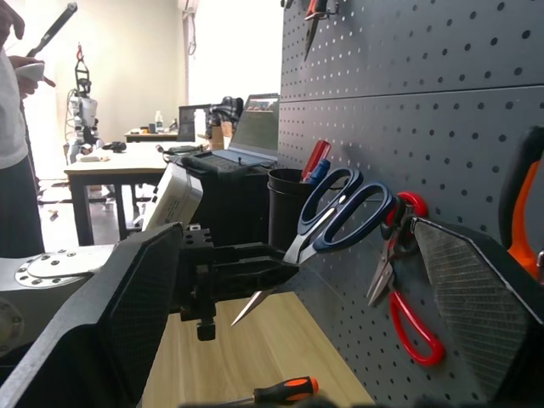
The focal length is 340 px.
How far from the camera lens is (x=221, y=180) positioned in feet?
2.597

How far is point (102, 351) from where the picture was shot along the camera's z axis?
6.2 centimetres

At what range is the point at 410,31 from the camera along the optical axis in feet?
1.069

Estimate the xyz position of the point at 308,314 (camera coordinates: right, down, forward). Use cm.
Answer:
(7.3, 19.9, 60.7)

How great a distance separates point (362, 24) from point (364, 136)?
134 mm

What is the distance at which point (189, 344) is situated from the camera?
0.522 m

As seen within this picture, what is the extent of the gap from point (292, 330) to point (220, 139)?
0.956 m

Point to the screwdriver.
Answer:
[270, 393]

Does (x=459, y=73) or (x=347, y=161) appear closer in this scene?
(x=459, y=73)

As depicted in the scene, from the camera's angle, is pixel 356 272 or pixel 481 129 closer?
pixel 481 129

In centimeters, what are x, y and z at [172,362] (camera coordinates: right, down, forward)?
(-13.7, 22.9, 48.5)

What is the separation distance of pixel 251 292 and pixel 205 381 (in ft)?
0.857

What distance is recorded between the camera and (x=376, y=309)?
404 mm

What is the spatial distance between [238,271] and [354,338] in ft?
0.904

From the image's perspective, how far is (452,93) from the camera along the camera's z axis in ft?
0.925

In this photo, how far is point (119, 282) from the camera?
6.8 cm

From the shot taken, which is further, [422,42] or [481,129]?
[422,42]

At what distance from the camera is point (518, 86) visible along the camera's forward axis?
231 millimetres
